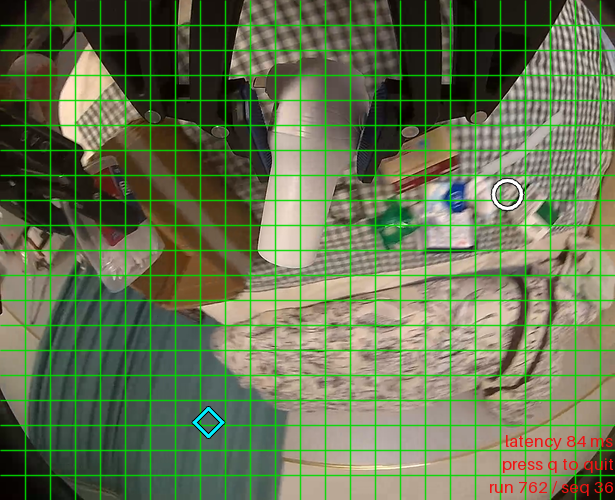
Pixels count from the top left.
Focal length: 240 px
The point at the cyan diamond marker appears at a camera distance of 41.4 in.
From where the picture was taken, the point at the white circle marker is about 12.6 in away.
